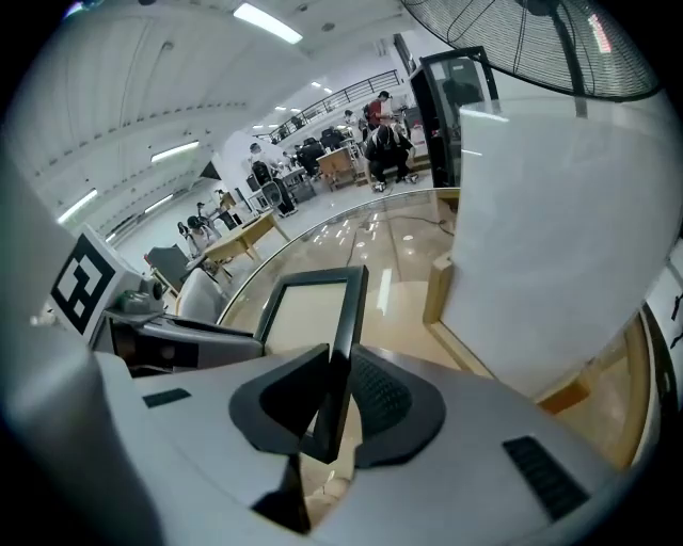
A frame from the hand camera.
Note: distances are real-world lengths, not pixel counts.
Q1. Point (323, 201) is how far from point (412, 135)? Round it. Write numbers in words.
A1. two hundred six centimetres

Q2. Point (235, 273) is how far from point (308, 275)? Round it. Write numbers in words.
A2. two hundred twenty-one centimetres

Q3. Point (415, 127) is how far from point (323, 167)? Round it. Write numbers in words.
A3. one hundred ninety-four centimetres

Q4. Distance of point (308, 275) from the lens? Round it. Write numbers in words.
A4. fifteen centimetres

Q5. Is point (273, 325) less than 8 centimetres away from where the picture was taken? True or false?
A5. false

Q6. By what amount is point (323, 167) deeper than point (412, 135)? Round it. Write numbers in words.
A6. seventy-three centimetres

Q7. Find the distance between point (235, 273) and the camera. Round it. Write numbers in words.
A7. one hundred ninety centimetres

Q8. What's the camera's distance to point (323, 201)? Round it. Write numbers in words.
A8. two hundred ninety-five centimetres

